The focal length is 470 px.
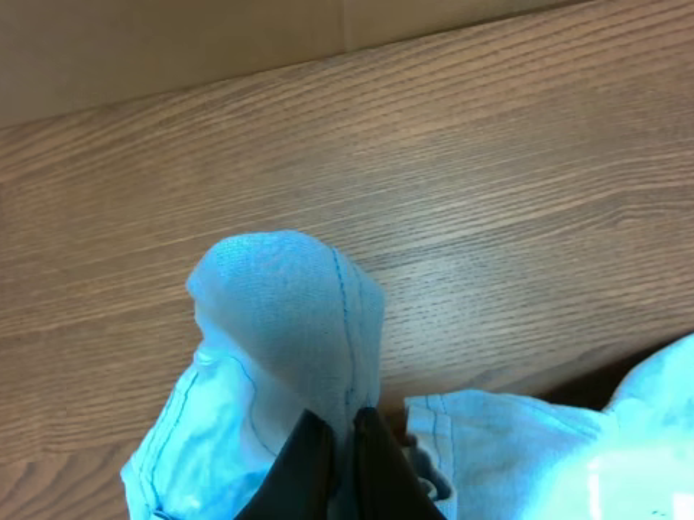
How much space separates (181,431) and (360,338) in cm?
26.1

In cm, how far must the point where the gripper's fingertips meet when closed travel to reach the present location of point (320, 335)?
1.9

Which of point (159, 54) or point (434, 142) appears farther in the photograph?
point (434, 142)

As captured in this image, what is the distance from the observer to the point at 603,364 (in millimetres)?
318

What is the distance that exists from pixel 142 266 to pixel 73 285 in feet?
0.18

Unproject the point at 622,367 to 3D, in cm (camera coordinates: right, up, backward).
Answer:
(18.7, -7.3, -31.8)

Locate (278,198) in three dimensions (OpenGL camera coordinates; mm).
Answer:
(-51, 46, -349)

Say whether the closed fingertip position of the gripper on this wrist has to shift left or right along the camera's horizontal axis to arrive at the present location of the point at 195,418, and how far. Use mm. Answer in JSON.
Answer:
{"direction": "left", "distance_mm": 99}

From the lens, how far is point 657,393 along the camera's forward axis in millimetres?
297

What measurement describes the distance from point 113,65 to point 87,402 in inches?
9.25

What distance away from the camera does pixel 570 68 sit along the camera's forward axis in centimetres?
35.5

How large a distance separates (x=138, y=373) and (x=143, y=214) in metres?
0.12

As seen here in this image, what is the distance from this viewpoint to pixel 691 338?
0.31 meters

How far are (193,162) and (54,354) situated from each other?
0.17m

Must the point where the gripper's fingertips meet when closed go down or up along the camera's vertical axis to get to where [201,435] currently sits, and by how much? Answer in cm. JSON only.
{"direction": "down", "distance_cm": 8.2}

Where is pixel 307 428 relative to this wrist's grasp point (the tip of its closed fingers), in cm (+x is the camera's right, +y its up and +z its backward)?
(-0.6, 0.5, 1.6)

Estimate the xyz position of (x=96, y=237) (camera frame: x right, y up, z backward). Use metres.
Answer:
(-0.189, 0.017, -0.351)

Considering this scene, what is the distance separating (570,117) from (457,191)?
0.336 feet

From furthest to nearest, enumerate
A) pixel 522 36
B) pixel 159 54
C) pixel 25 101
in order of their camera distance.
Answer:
pixel 522 36
pixel 25 101
pixel 159 54

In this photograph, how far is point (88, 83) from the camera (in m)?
0.33

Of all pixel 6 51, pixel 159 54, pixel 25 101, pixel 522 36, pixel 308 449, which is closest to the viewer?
pixel 308 449

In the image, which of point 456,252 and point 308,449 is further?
point 456,252

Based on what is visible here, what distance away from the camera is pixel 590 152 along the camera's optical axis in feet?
1.13

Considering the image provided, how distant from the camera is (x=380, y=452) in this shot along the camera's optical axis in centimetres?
7.1

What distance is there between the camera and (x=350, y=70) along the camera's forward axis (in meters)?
0.36

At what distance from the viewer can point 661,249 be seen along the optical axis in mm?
330

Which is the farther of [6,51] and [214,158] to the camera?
[214,158]
